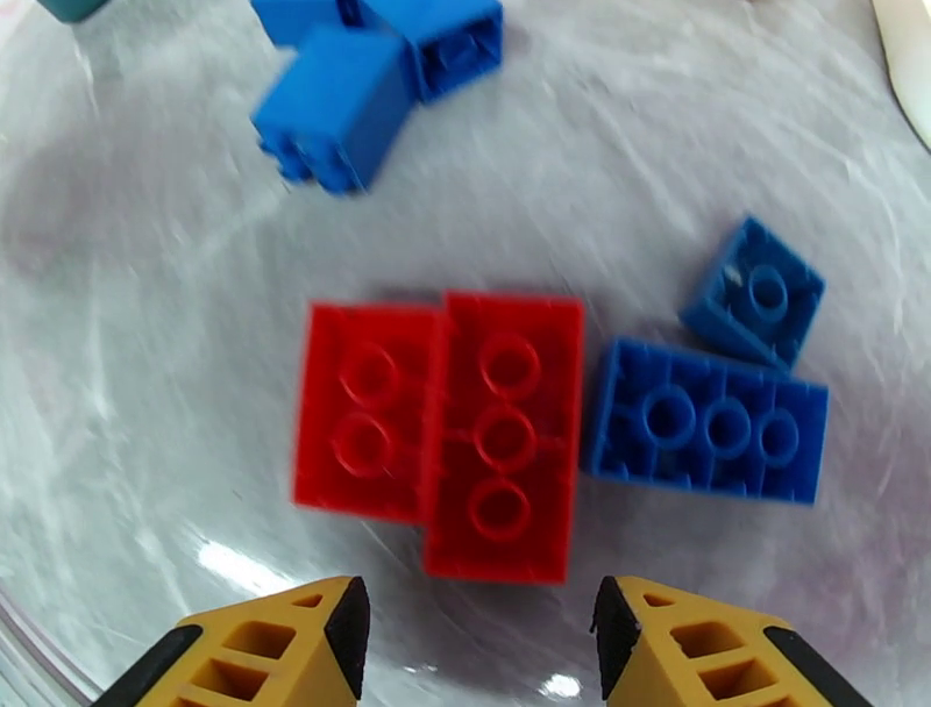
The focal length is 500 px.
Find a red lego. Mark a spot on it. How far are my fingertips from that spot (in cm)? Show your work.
Where the fingertips would meet: pixel (489, 600), depth ≈ 9.0 cm
Red lego: pixel (502, 452), depth ≈ 10.7 cm
Forward = object depth − fingertip depth = 10.7 − 9.0 = 1.7 cm
Right of the fingertips ≈ 0.3 cm
Down from the fingertips ≈ -2.8 cm
Total distance = √(forward² + right² + down²) = √(1.7² + 0.3² + (-2.8)²) = 3.3 cm
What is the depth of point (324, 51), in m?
0.12
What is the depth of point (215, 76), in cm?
15.3
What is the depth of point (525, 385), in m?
0.11
